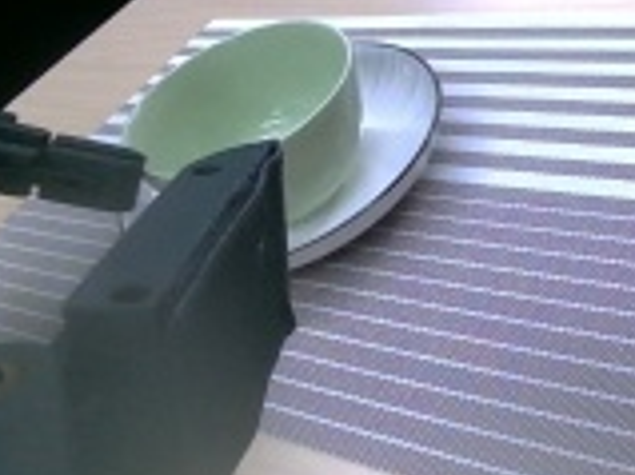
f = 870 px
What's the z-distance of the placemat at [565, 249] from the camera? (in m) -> About 0.372 m from the camera.
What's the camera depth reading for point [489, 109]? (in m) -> Its depth is about 0.464 m.
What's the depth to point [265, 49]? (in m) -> Depth: 0.480 m.
